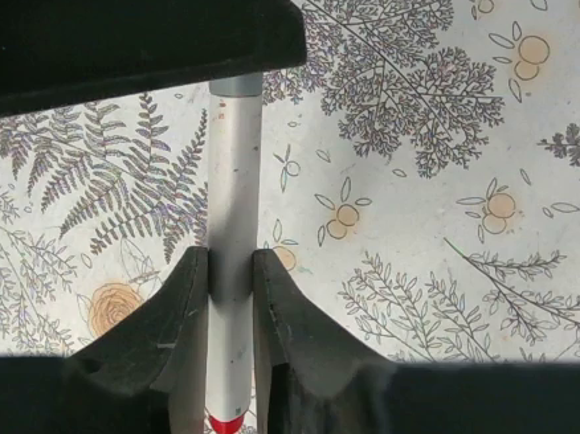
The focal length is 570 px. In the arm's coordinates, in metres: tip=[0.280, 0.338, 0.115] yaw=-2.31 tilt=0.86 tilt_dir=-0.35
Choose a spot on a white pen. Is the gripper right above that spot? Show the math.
White pen: pixel (236, 93)
Where the gripper would land: (337, 207)
Gap right in the picture ≈ 0.008 m (measured parallel to the ground, though from here the point appears left of the landing spot)
Gap up in the picture ≈ 0.042 m
Picture right, in the arm's axes = (cos(yaw), sin(yaw)) = (cos(-2.31), sin(-2.31)) = (-0.674, -0.739)
Picture up, in the arm's axes = (-sin(yaw), cos(yaw)) = (0.739, -0.674)
Move = gap right · picture right + gap up · picture up = 0.008 · (-0.674, -0.739) + 0.042 · (0.739, -0.674) = (0.026, -0.034) m
Target = tip + move = (0.280, 0.338) + (0.026, -0.034) = (0.306, 0.304) m
Distance to move = √(0.026² + (-0.034)²) = 0.043 m
Lined up (within 0.02 m)? 0.043 ≥ 0.02, so no
